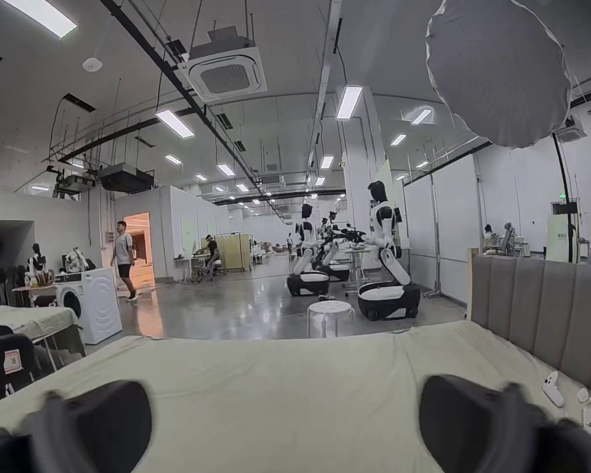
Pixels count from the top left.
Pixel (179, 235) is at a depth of 7.21 meters.
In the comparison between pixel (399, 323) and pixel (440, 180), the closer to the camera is pixel (399, 323).
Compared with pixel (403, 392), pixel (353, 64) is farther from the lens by 4.39 meters.
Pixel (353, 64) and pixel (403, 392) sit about 6.58 meters from each other.
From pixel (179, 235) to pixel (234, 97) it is 4.60 meters.
